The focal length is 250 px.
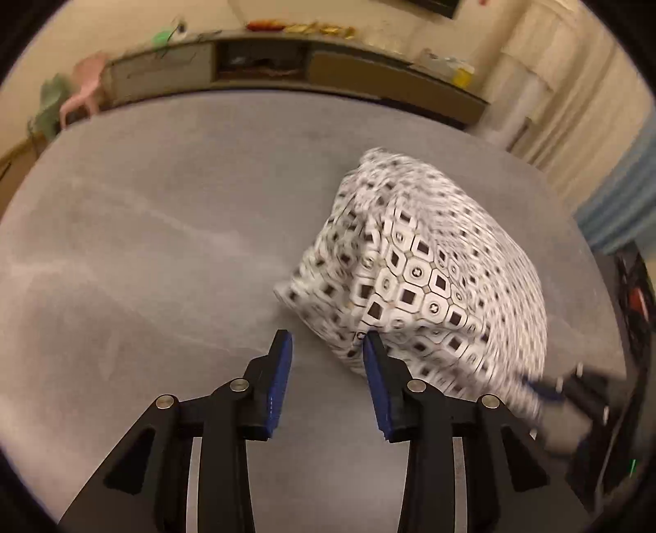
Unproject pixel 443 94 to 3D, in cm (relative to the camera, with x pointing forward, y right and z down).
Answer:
(115.6, 72.0, -110.0)

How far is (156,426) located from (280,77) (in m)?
1.501

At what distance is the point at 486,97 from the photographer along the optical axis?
4.022 feet

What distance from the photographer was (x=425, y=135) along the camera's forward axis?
14.21 inches

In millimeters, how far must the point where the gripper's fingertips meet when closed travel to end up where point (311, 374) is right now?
44

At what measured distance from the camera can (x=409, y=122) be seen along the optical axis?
371mm

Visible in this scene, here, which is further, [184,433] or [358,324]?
[358,324]

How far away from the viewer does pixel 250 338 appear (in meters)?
0.160

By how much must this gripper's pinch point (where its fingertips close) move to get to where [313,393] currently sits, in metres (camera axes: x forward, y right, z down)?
(0.022, -0.008, 0.043)

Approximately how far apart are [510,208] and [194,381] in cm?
46.1

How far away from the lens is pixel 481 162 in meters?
0.375

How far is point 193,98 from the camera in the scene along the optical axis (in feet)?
0.966

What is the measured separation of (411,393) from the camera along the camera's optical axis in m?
0.073

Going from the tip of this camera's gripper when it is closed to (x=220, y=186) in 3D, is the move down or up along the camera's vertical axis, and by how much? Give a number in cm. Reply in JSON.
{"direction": "up", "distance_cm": 11.7}

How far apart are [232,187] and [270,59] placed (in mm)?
1384

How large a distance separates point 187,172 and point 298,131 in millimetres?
147

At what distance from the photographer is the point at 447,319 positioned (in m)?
0.119

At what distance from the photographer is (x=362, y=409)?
15.3 centimetres

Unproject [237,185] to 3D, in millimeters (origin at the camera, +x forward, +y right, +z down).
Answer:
(221, -84, -83)

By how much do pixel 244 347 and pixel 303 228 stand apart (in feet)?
0.355

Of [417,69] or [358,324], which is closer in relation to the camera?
[358,324]

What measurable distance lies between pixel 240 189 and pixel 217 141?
92 mm

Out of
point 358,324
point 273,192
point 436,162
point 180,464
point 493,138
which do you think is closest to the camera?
point 180,464

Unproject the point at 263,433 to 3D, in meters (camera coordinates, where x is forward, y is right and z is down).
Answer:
(0.064, -0.019, 0.048)

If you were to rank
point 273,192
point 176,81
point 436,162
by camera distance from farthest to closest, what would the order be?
point 176,81
point 436,162
point 273,192

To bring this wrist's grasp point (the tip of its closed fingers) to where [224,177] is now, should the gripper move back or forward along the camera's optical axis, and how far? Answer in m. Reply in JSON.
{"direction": "forward", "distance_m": 0.093}

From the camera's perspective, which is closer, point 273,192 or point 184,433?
point 184,433
